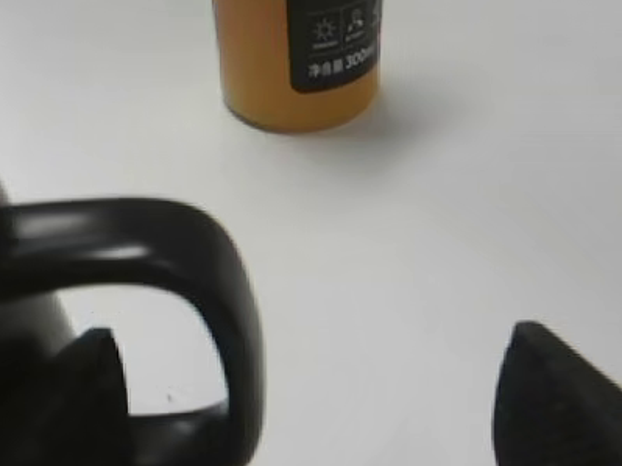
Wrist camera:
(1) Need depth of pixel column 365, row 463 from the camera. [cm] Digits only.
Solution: 15.3
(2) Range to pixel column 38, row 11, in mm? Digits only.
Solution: 321
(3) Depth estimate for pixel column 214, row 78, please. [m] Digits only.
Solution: 0.276
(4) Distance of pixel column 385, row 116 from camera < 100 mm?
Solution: No
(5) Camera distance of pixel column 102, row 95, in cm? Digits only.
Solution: 27.1
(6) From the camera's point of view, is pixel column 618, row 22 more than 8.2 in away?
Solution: Yes
